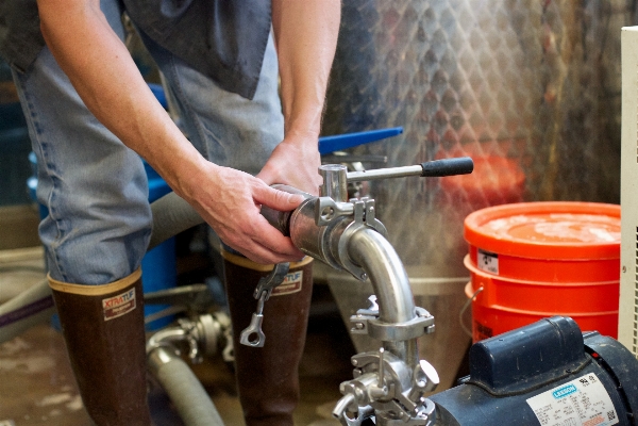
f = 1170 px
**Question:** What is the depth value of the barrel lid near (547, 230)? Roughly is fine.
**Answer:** 2.26 m from the camera.

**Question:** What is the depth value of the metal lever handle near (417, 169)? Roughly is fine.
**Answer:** 1.59 m from the camera.

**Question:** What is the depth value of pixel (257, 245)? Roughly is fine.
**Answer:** 1.65 m from the camera.

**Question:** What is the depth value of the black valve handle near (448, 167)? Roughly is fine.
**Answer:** 1.64 m from the camera.

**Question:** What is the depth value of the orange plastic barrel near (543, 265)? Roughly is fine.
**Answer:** 2.13 m from the camera.

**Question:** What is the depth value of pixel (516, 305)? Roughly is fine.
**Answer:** 2.18 m from the camera.

